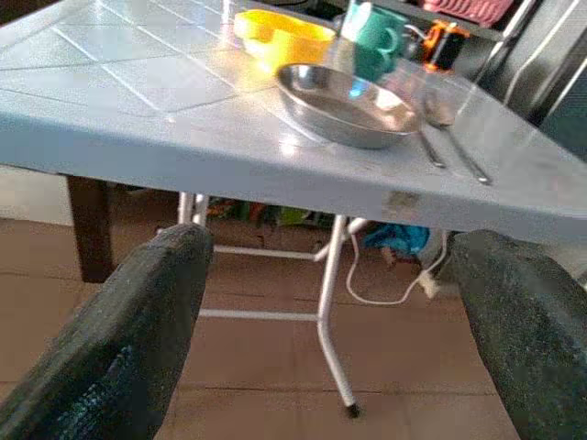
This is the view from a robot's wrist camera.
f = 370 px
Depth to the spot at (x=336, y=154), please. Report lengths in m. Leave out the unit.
0.351
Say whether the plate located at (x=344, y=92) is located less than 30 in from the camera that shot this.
yes
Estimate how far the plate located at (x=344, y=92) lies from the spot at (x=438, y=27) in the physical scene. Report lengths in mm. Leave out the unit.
520
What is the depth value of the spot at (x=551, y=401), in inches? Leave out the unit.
2.6
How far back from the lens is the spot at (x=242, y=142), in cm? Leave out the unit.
32.5
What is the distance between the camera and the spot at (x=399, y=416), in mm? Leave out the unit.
963
